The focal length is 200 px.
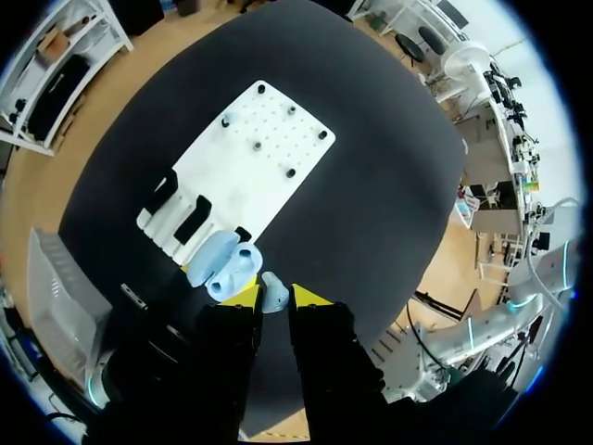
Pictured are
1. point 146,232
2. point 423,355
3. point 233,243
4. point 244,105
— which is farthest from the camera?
point 423,355

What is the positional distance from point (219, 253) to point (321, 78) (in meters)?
0.338

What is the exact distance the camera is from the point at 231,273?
13.1cm

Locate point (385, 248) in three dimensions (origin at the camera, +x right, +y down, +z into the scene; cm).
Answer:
(17.7, 5.6, 30.6)

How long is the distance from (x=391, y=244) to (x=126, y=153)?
18.75 inches

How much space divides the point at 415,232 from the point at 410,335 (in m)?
0.317

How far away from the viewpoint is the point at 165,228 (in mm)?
239

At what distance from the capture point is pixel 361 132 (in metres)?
0.298

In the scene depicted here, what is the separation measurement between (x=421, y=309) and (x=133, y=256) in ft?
5.453

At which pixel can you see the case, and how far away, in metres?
(227, 267), 0.131 metres

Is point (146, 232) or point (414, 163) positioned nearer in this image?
point (146, 232)

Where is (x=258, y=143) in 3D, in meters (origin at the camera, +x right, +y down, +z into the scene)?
(-0.034, -0.100, 0.255)

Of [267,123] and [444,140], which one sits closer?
[267,123]

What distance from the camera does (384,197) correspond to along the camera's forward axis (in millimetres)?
305

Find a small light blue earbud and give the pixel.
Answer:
(275, 292)

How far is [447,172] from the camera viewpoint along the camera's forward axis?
0.344 m

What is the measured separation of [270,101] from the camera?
26.6 cm

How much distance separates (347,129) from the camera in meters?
0.293

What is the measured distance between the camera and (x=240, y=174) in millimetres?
259
